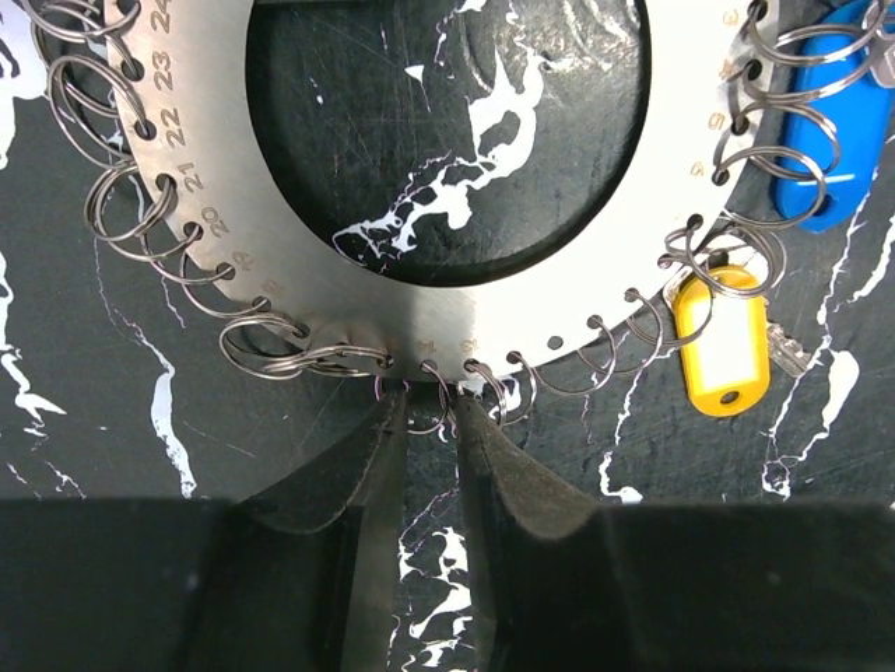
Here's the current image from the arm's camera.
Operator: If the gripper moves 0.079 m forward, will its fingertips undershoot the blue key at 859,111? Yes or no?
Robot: No.
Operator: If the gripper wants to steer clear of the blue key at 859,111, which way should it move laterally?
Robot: Left.
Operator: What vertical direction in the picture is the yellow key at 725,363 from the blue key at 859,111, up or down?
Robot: Down.
